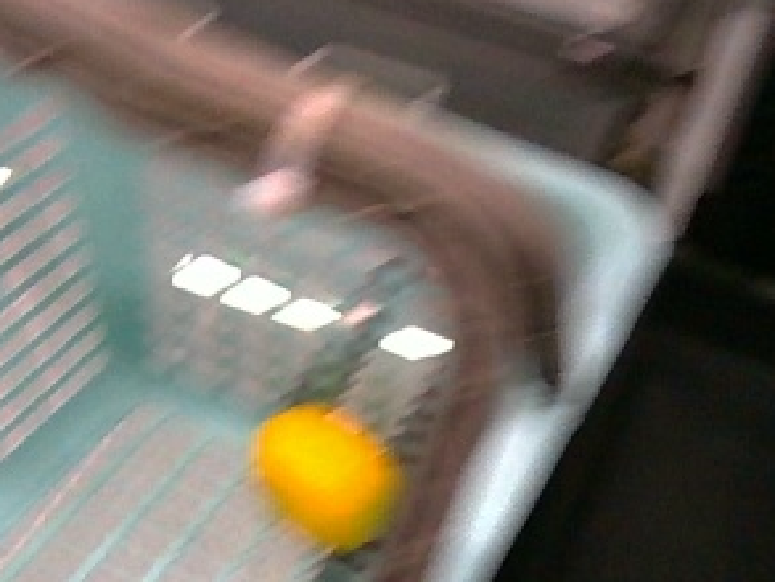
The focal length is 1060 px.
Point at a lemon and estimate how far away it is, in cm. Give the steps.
Position in the image: (329, 474)
Opposite edges: (285, 515), (367, 432)
Size in pixels = √((367 - 285)² + (515 - 432)²) = 117 px
Real size ≈ 5.6 cm
Distance = focal length × real size / size in pixels = 1060 × 5.6 / 117 = 50.7 cm
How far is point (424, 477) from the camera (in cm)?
21.0
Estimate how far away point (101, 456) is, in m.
0.540
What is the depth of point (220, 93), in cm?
18.6
